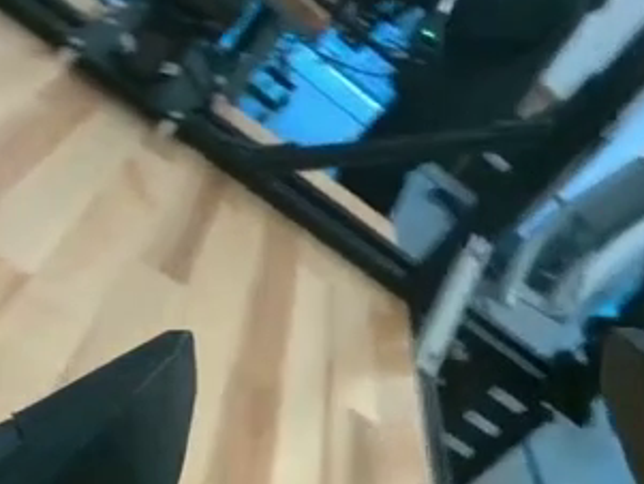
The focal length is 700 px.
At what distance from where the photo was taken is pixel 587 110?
2.112 feet

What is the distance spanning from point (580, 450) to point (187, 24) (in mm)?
2898

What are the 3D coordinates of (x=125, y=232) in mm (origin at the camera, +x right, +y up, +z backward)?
(-139, 7, -498)

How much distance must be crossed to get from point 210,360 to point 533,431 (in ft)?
1.616

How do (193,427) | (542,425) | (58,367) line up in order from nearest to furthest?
(58,367), (193,427), (542,425)

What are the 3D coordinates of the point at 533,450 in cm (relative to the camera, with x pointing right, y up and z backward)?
(83.1, -81.7, -268.3)

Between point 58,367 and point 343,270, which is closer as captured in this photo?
point 58,367

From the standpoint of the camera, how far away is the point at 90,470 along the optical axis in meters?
0.071

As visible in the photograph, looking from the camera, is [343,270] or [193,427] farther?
[343,270]

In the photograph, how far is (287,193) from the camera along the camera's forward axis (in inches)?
27.63

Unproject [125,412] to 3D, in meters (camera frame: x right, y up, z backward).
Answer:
(-0.022, -0.019, -0.078)

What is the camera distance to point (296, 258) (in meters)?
0.650

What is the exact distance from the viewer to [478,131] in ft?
2.191

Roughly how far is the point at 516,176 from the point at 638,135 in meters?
3.432

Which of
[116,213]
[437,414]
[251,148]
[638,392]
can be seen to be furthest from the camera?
[251,148]

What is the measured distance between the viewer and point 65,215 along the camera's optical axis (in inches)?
18.41

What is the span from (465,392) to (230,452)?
0.439 meters

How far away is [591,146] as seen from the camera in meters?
0.656

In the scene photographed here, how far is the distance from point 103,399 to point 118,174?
496 millimetres

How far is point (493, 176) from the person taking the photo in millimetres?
686

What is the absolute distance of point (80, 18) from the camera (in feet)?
2.202

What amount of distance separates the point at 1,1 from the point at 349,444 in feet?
1.609

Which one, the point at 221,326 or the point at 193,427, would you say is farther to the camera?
the point at 221,326
